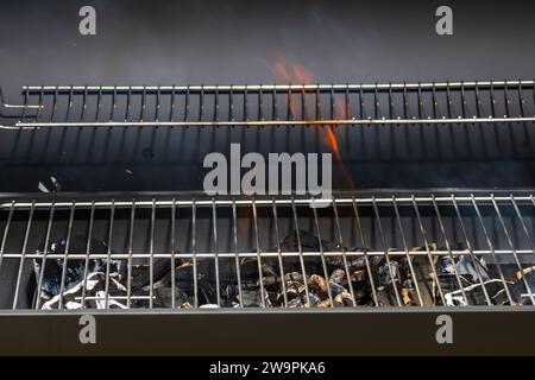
Estimate how far from the lens the orange flame @ <338, 109> is. (Unit: m) Number only. -> 1.32
From where this photo was taken, how far away is the spot at pixel <52, 157>? (Unit: m) Number only. -> 1.30
Tell me the distance from the viewpoint to the spot at pixel <46, 42>. (Unit: m) Number only. -> 1.32
Tell me how far into the scene the spot at pixel <274, 10> sits, measured from the camera. (Unit: m) Number only. -> 1.32
